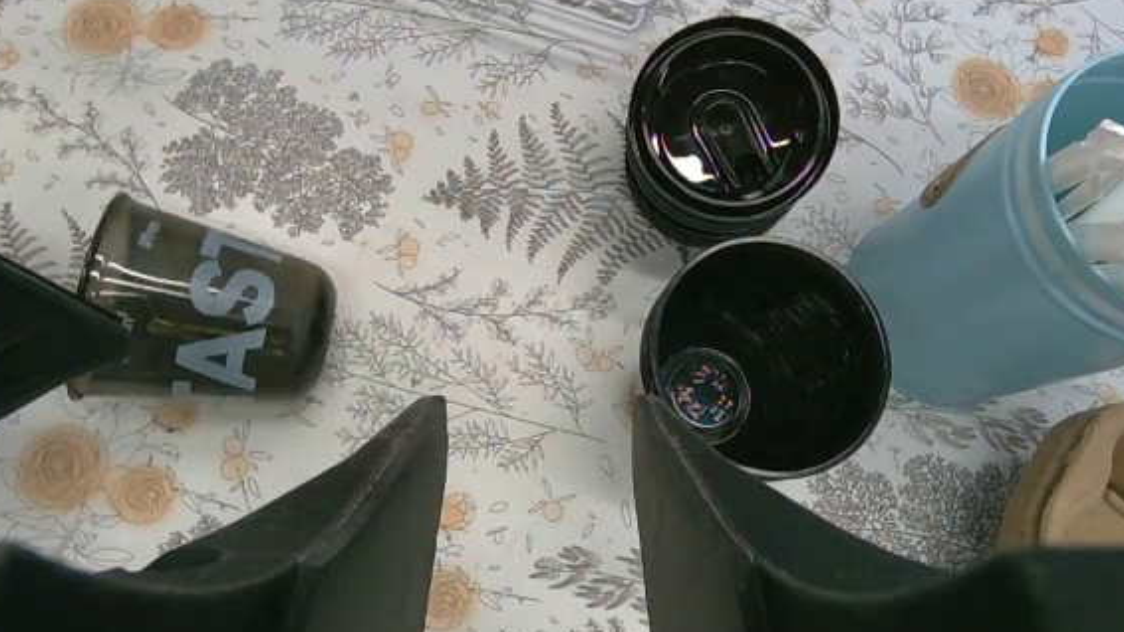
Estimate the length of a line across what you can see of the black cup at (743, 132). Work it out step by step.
Actual span ≈ 9.0 cm
Opposite edges: (626, 132), (837, 132)
Span in the image = 837 - 626 = 211 px
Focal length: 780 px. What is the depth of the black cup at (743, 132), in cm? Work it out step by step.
Distance from the camera = focal length × actual span / span in the image = 780 × 9.0 / 211 = 33.3 cm
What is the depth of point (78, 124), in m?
0.407
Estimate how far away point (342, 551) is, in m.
0.077
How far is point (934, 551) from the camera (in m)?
0.375
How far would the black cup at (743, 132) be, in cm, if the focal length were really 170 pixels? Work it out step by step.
Distance from the camera = focal length × actual span / span in the image = 170 × 9.0 / 211 = 7.3 cm
